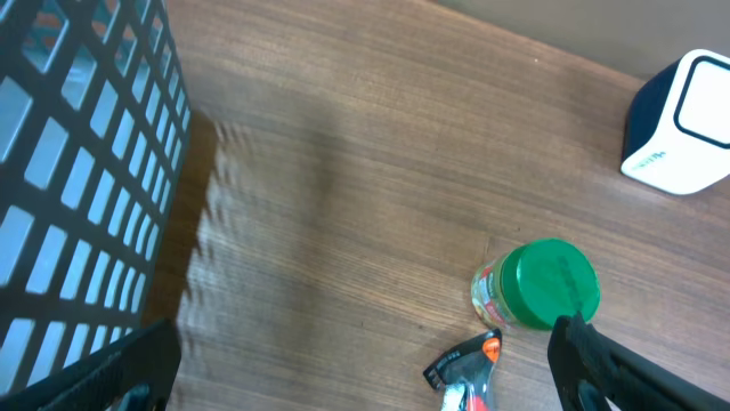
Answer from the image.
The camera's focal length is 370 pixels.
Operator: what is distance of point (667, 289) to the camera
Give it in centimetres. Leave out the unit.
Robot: 37.4
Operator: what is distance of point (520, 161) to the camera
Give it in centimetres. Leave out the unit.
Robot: 40.3
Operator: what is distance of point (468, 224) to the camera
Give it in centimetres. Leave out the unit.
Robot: 36.7
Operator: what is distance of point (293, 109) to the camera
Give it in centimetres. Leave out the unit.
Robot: 38.5
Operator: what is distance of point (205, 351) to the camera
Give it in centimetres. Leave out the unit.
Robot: 29.4
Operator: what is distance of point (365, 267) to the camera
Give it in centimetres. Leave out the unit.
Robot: 33.7
